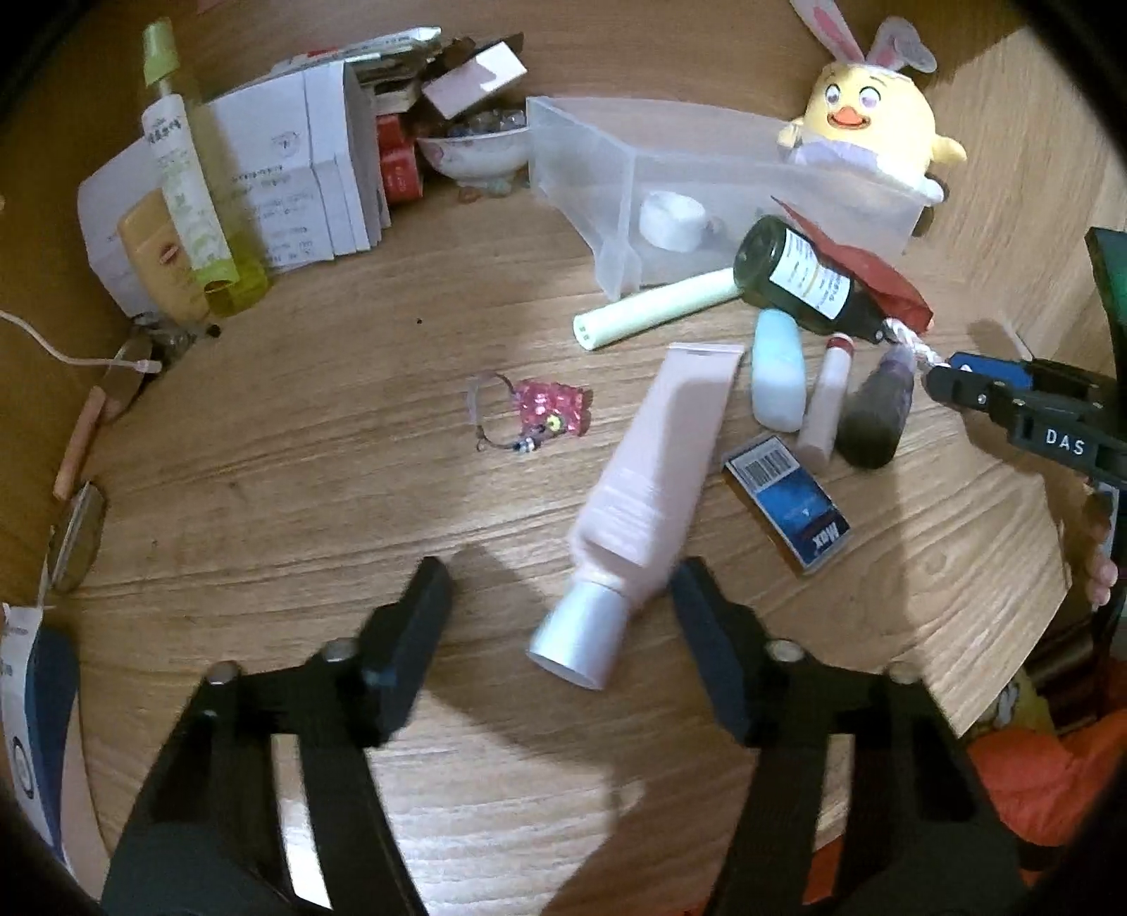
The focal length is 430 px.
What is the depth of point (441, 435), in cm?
15.7
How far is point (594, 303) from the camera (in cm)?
20.3
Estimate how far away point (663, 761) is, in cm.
9.4
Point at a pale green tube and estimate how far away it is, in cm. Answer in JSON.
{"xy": [647, 310], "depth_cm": 18.4}
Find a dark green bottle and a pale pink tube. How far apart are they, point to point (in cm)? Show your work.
Dark green bottle: at (780, 271), depth ~ 16.3 cm
Pale pink tube: at (632, 526), depth ~ 12.2 cm
Offset in the image plane ~ 12.8 cm
Depth offset = 16.3 - 12.2 = 4.1 cm
Total distance = sqrt(offset in the image plane**2 + depth offset**2) = sqrt(12.8**2 + 4.1**2) = 13.4 cm
